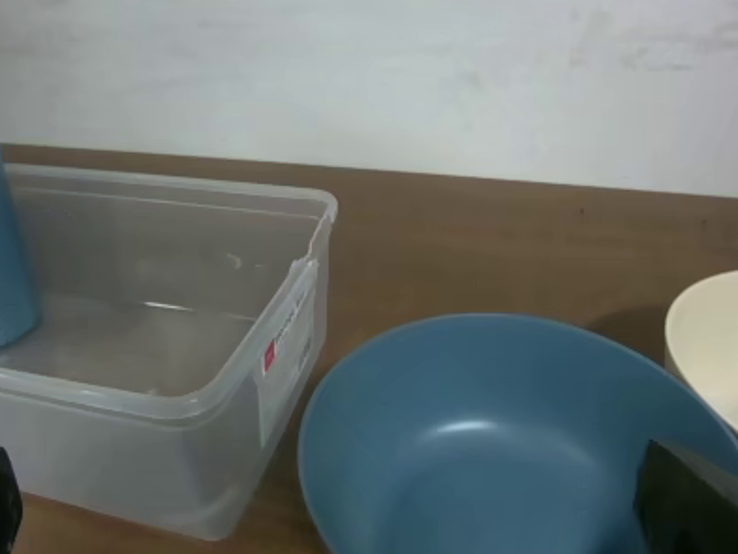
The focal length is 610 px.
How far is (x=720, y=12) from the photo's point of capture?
0.504 metres

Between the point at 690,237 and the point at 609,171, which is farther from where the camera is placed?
the point at 609,171

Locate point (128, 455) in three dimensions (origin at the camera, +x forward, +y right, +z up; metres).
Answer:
(0.240, -0.097, -0.072)

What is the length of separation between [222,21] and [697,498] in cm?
61.2

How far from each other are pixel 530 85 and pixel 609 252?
0.572 ft

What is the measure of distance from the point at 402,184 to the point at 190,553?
417 millimetres

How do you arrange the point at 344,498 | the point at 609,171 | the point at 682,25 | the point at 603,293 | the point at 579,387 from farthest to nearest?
the point at 609,171
the point at 682,25
the point at 603,293
the point at 579,387
the point at 344,498

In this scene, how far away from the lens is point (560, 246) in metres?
0.507

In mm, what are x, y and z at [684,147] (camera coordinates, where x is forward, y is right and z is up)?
(566, 280, 116)

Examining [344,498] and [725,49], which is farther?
[725,49]

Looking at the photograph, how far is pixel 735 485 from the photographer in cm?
8.3

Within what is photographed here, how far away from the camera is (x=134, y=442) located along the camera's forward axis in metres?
0.232

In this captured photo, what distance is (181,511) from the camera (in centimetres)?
26.2

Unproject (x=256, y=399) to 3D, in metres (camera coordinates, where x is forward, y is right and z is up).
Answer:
(0.259, -0.049, -0.052)

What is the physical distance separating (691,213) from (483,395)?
1.132 ft

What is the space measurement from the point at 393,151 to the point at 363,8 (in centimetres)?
14.2

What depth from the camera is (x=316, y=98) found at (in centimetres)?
61.4

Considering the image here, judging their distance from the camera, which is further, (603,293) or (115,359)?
(603,293)

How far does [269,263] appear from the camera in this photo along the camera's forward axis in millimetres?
385

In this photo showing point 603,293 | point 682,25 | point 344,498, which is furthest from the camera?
point 682,25

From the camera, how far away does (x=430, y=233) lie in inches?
20.75

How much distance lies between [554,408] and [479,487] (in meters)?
0.055

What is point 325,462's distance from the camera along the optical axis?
0.261 metres
